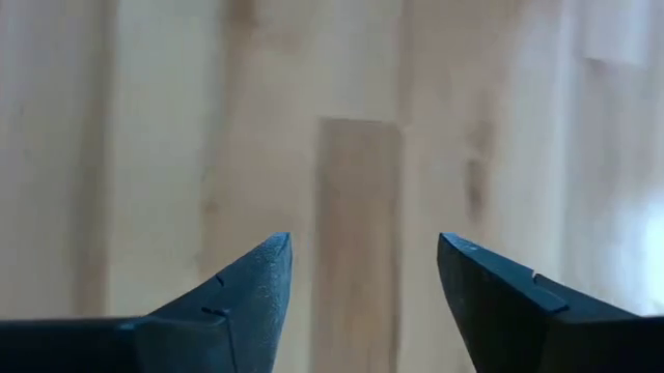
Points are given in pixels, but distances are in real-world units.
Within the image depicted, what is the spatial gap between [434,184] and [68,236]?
16.0cm

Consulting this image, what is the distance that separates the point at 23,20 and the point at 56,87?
28 mm

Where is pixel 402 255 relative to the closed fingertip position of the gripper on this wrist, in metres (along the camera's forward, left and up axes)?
(0.051, -0.020, -0.014)

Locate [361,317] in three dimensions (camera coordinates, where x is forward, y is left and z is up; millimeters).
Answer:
(157, -11, -61)

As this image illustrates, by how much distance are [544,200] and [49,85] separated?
0.761ft

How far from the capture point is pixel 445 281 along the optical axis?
9.9 cm

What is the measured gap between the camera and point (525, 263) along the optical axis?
17.1cm

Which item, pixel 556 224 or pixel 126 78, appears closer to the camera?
pixel 126 78

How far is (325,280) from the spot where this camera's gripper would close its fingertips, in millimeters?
53

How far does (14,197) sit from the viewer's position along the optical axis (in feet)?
0.44

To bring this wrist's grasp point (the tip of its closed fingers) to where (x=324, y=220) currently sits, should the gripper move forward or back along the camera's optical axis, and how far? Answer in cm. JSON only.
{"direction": "forward", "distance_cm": 4.4}

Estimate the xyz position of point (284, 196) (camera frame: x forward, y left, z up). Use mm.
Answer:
(150, 24, -4)

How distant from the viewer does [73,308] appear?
5.39 inches

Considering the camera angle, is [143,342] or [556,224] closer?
[143,342]

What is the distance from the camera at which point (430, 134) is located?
0.16m

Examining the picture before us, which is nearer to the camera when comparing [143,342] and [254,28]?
[143,342]

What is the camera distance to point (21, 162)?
0.13 metres

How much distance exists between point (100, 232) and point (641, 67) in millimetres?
281

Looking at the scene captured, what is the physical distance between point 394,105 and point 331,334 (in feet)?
0.36

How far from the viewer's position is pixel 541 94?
6.74 inches

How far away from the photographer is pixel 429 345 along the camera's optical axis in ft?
0.54

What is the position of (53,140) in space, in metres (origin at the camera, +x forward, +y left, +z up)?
(0.135, 0.116, 0.019)

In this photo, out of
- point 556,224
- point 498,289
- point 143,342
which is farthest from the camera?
point 556,224

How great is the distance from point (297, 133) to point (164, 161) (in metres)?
0.06

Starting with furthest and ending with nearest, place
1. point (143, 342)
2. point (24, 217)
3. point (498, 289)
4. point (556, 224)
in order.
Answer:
point (556, 224) > point (24, 217) > point (498, 289) > point (143, 342)

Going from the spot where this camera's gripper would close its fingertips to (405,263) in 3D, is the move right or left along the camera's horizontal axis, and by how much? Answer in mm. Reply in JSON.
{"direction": "right", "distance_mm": 21}

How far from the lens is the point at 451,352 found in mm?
165
